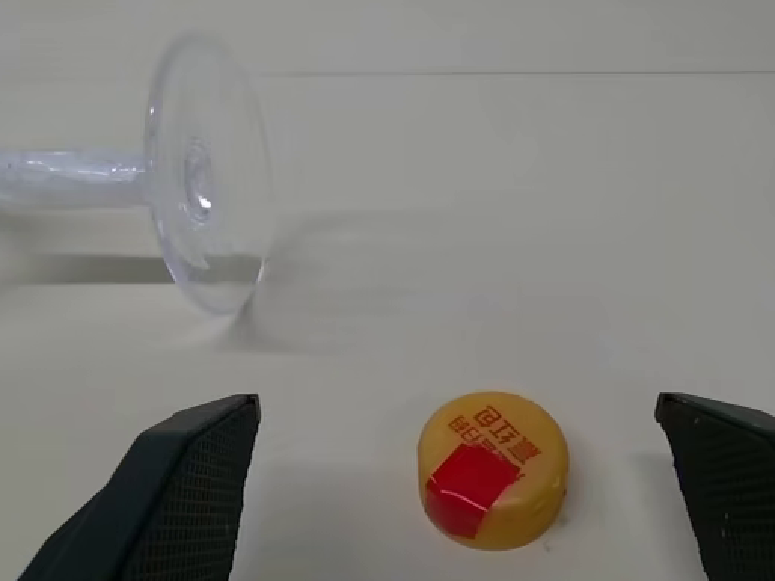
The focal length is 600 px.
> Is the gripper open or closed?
The gripper is open.
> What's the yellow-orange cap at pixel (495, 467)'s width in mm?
The span of the yellow-orange cap at pixel (495, 467) from edge to edge is 27 millimeters.
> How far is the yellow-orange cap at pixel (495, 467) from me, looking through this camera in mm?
The camera depth at the yellow-orange cap at pixel (495, 467) is 107 millimeters.
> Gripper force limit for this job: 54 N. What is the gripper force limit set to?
54 N
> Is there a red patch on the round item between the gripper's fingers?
Yes, there is a red patch on it.
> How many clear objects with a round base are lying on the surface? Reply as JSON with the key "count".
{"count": 1}
